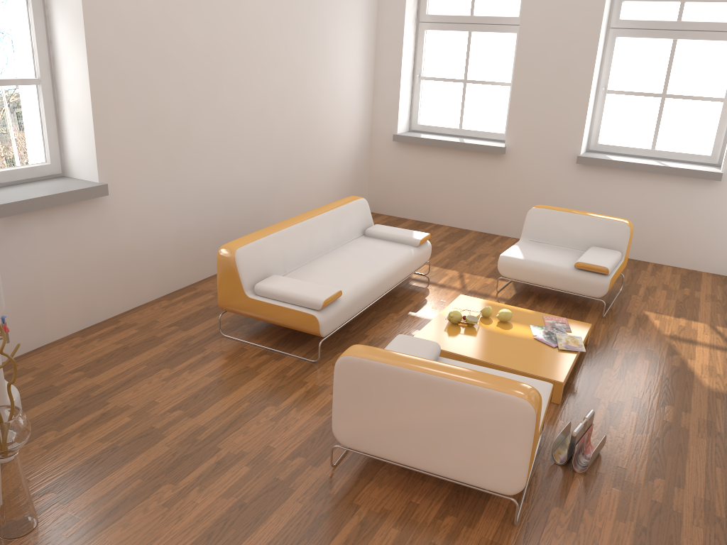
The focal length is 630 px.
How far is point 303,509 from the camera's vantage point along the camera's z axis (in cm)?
280

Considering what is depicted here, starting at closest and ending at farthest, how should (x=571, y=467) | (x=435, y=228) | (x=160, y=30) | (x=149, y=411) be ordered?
(x=571, y=467), (x=149, y=411), (x=160, y=30), (x=435, y=228)

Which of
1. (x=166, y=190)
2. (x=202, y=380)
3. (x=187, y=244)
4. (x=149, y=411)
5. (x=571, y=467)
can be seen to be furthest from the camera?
(x=187, y=244)

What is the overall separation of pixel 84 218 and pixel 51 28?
1236 mm

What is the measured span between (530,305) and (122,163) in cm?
335

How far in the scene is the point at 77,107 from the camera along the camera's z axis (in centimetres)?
416

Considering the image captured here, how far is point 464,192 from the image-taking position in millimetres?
7263

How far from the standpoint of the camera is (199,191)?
16.9 ft

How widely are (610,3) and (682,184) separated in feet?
6.43

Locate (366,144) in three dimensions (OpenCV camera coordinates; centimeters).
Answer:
(4, -154, 757)

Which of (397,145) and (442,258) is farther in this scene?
(397,145)

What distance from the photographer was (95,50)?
404 cm

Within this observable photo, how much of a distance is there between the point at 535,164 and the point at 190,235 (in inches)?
148

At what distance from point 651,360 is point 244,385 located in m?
2.78

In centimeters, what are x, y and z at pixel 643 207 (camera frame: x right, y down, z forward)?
(285, -66, 640)

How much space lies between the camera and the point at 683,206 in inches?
245

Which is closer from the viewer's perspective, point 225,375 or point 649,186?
point 225,375

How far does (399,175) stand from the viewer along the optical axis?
24.9 ft

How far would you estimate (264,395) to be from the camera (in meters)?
3.69

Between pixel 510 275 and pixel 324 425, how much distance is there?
2512 mm

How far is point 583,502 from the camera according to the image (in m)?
2.94

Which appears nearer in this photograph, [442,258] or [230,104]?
[230,104]

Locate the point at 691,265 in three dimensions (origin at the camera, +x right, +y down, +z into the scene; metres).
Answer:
(3.30, -0.07, 6.34)
